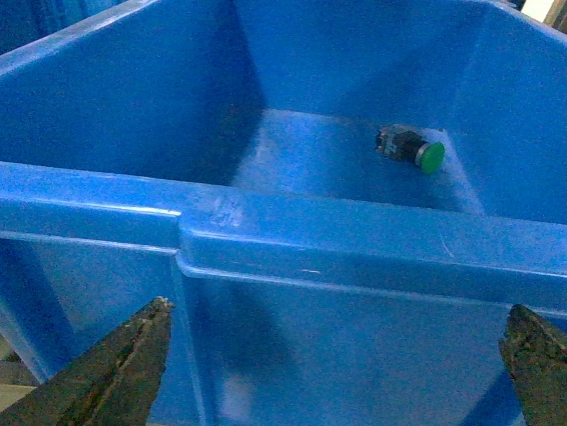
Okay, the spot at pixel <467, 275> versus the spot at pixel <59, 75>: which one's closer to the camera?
The spot at pixel <467, 275> is in front.
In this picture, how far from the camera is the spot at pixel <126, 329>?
The spot at pixel <126, 329> sits about 8.6 centimetres away.
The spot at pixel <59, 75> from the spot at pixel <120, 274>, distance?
Somewhere around 12.5 centimetres.
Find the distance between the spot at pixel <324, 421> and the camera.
About 18.8 centimetres from the camera.
